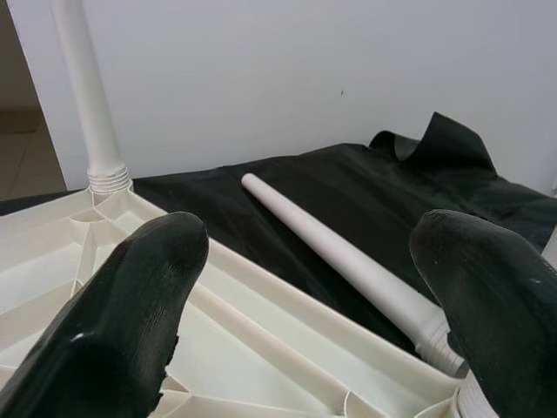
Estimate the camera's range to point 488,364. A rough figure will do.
7 centimeters

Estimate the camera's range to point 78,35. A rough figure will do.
32 centimeters

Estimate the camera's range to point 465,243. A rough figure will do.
8 centimeters

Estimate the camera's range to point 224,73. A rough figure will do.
56 centimeters

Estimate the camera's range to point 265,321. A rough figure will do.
30 centimeters

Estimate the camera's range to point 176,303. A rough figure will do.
8 centimeters

